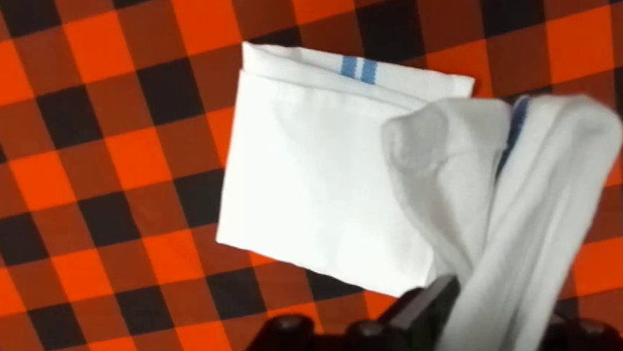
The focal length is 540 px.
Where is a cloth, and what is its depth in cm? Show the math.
Pixel: (310, 210)
Edges: (321, 274), (359, 58)
Size in pixels = sqrt((359 - 321)^2 + (274 - 58)^2) = 219 px
Actual size: about 16.4 cm
Distance from the camera = focal length * actual size / size in pixels = 540 * 16.4 / 219 = 40.4 cm
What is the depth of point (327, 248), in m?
0.418
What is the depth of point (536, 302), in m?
0.145
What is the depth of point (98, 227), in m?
0.429
